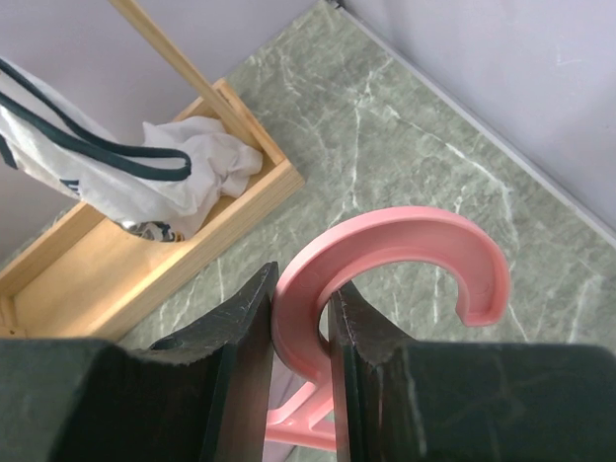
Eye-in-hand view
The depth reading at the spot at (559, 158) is 43.0 cm.
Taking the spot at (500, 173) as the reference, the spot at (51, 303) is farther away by 21.4 cm.
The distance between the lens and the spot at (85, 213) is 67.1 cm.
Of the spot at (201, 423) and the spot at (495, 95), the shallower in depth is the spot at (201, 423).
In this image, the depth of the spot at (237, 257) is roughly 56.3 cm.
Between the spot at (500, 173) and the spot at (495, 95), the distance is 9.6 cm.
